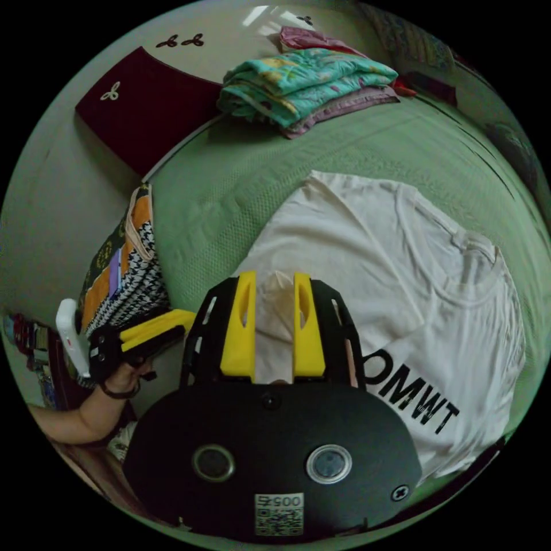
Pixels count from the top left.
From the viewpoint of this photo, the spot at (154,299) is 42 centimetres away.
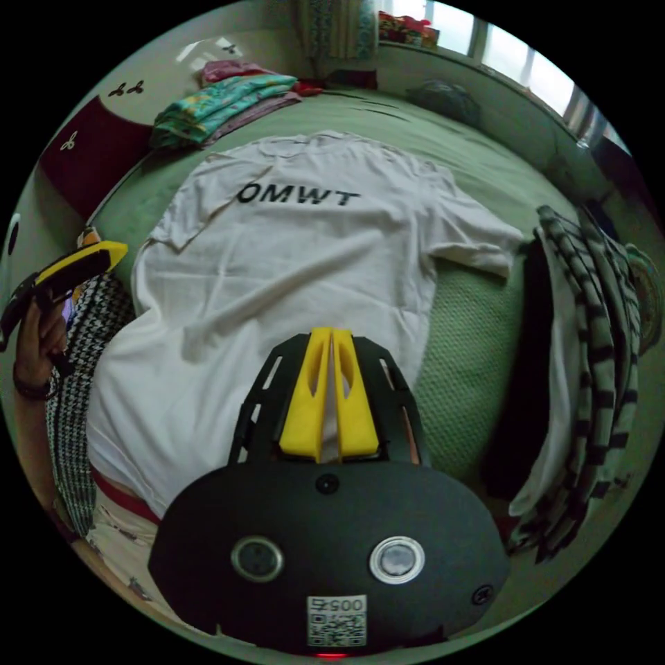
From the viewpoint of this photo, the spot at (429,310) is 19 centimetres away.
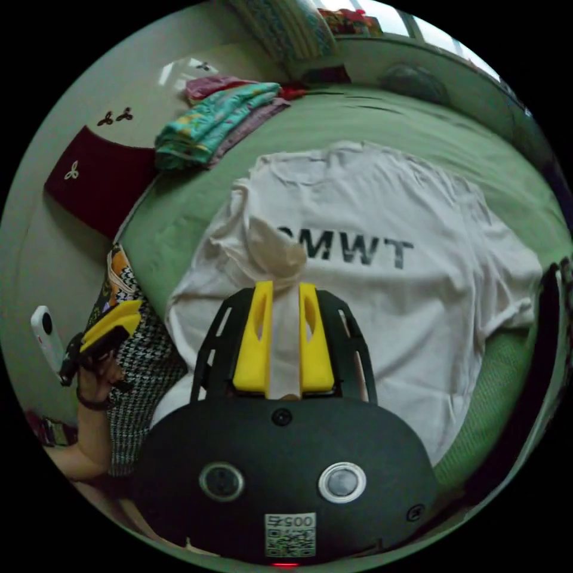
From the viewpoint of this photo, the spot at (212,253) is 25 centimetres away.
